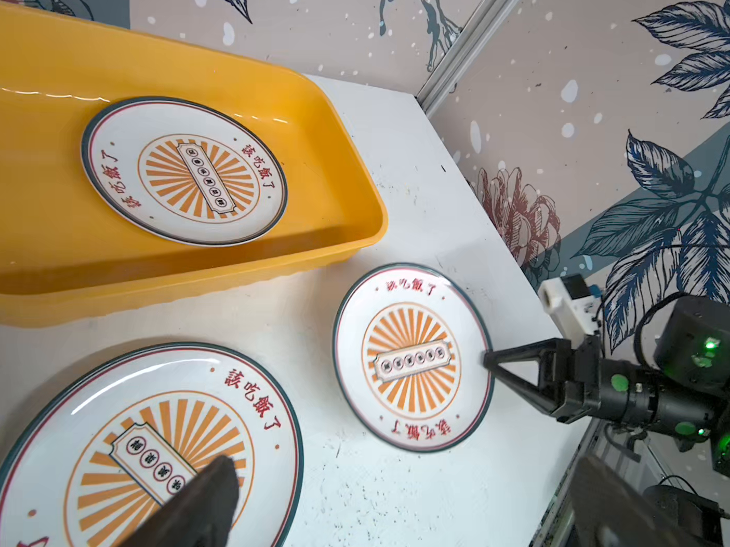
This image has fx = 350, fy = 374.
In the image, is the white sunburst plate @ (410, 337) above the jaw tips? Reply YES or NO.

YES.

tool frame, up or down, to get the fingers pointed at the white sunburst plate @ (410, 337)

It's down in the gripper's frame.

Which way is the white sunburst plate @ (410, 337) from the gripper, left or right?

I'd say right.

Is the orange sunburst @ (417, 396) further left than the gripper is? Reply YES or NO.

NO

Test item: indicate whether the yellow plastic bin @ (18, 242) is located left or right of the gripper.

For the yellow plastic bin @ (18, 242), it's left.

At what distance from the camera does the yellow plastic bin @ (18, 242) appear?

It's roughly 264mm from the lens.

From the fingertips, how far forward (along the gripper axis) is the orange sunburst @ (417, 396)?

194mm forward.

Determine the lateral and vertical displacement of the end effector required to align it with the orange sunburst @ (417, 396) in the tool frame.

Move 17mm right and 170mm down.

